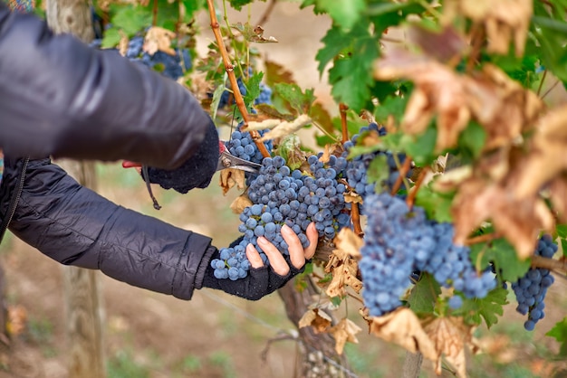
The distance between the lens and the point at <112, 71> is 1.09 m.
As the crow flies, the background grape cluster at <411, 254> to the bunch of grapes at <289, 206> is 0.28 m.
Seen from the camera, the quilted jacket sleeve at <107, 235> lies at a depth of 1.48 m.
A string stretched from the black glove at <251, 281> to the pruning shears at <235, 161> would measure 0.19 m.
